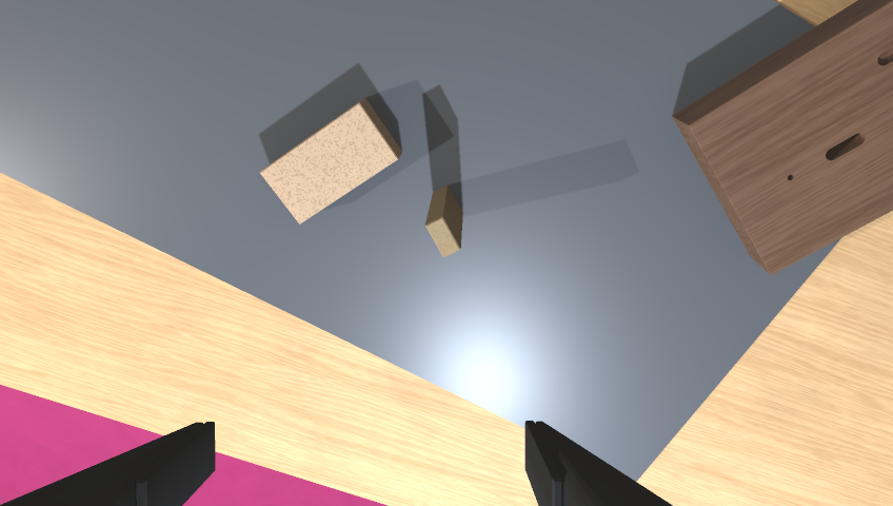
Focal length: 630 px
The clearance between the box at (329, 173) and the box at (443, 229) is 38 mm.
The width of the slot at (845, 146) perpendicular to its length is 8 mm.
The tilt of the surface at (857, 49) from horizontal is 0 degrees.
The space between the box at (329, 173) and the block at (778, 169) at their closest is 194 mm.
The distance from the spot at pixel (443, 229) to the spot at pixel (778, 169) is 227 mm.
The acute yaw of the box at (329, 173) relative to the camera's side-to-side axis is 34 degrees.
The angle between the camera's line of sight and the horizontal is 68 degrees.
